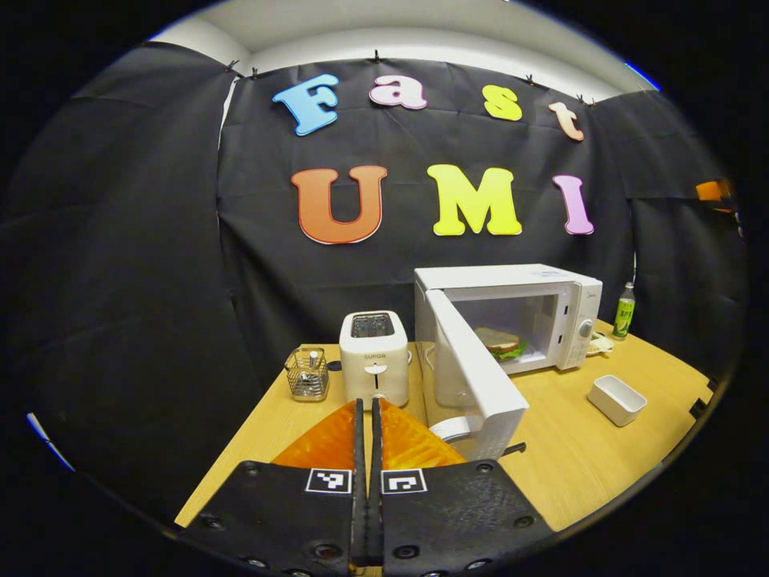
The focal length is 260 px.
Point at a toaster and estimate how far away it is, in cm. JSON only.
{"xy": [374, 357], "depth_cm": 40.3}
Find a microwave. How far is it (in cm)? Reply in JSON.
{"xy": [539, 308], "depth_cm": 52.6}
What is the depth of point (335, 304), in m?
0.81
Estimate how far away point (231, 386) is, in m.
0.71
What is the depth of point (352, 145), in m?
0.73
